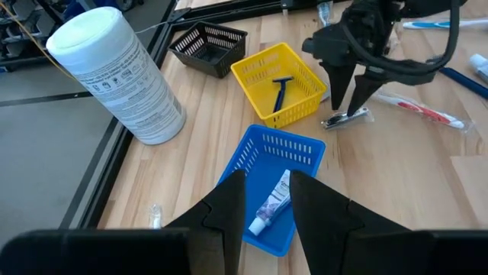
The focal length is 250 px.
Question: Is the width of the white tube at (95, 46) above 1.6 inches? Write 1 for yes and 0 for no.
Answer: 1

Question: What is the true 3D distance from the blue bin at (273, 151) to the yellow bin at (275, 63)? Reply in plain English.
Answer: In the real scene, the blue bin at (273, 151) and the yellow bin at (275, 63) are separated by 7.4 inches, point to point.

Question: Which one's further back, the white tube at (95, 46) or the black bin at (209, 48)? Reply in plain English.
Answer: Ranking the white tube at (95, 46) and the black bin at (209, 48) by depth, the farther comes out as the black bin.

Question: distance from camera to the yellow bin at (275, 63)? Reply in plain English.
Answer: The yellow bin at (275, 63) has a depth from the camera of 18.7 inches.

